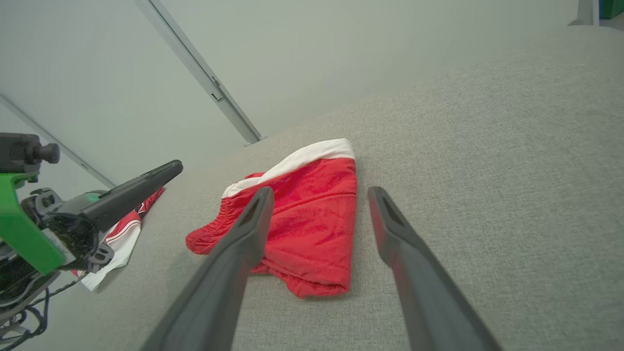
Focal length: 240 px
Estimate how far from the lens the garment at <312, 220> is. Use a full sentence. The range from the camera to the garment at <312, 220> is 212 millimeters.
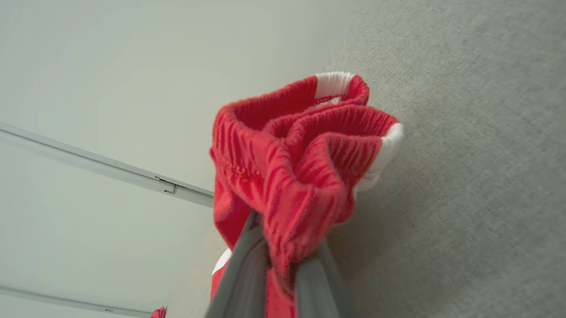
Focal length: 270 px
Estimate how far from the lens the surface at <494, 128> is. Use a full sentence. The range from the camera to the surface at <494, 128> is 119 millimeters.
